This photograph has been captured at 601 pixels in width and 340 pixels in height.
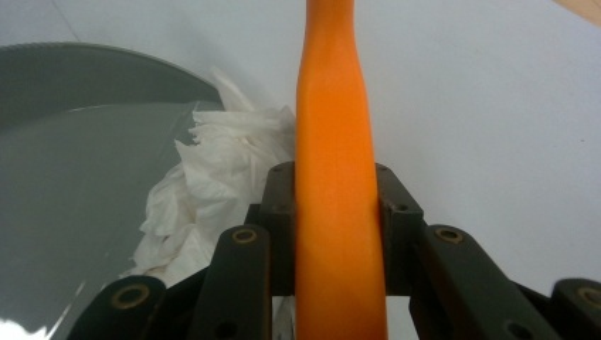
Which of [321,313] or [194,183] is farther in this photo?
[194,183]

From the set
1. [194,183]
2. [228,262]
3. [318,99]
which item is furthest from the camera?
[194,183]

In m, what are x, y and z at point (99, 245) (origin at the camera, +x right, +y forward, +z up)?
(-0.096, 0.147, -0.037)

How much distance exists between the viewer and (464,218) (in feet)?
0.522

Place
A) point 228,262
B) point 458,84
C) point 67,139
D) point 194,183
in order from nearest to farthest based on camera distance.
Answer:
point 228,262 → point 194,183 → point 67,139 → point 458,84

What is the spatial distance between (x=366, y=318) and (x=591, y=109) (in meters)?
0.217

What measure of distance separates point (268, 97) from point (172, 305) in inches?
5.72

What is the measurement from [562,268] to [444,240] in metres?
0.129

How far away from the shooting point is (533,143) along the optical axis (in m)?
0.180

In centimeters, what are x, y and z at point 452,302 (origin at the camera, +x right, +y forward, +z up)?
(2.7, 5.4, -2.4)

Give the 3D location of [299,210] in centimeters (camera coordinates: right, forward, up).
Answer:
(0.0, 8.3, -1.1)

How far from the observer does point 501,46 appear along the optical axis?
0.698ft

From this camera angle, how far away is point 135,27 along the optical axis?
20.9cm

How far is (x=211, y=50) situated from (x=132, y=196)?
0.106 meters

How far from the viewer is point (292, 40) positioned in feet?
0.682

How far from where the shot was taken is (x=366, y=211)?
0.267ft

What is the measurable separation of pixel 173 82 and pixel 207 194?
10.0cm

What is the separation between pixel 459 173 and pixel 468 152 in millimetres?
16

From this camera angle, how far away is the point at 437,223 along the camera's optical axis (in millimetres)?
158

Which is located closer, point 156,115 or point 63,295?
point 63,295

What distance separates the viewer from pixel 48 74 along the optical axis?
19.0cm

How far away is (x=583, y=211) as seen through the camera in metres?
0.162

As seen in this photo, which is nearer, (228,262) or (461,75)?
(228,262)
